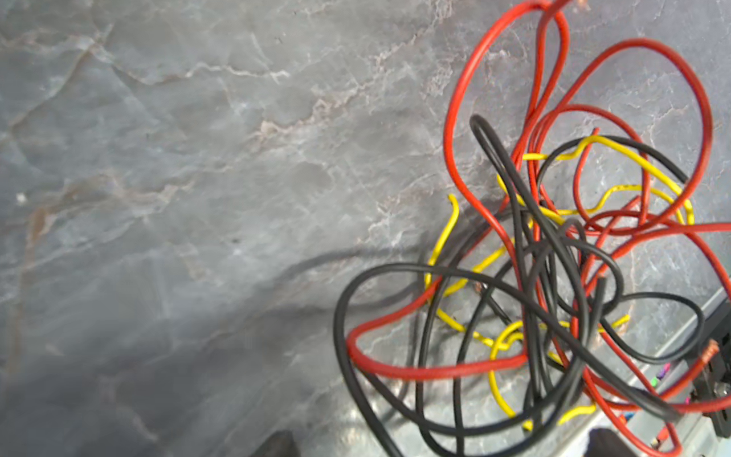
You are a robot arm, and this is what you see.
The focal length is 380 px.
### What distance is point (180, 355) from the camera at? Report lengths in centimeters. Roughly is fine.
13 centimeters

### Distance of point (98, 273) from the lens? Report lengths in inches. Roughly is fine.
5 inches

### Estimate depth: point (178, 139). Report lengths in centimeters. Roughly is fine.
14 centimeters

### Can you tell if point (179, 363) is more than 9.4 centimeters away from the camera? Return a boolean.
true

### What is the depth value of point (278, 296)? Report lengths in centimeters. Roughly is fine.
15 centimeters

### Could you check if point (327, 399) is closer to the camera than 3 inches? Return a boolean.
false

